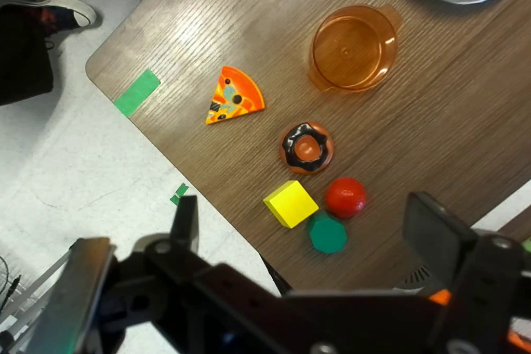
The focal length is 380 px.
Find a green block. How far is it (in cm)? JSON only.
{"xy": [326, 228], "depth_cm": 41.4}
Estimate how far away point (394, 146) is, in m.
0.432
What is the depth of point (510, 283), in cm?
9.0
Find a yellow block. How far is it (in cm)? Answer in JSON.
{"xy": [291, 205], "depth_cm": 42.4}
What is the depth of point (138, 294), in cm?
11.1
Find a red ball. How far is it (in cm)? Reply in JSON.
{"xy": [346, 198], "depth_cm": 41.0}
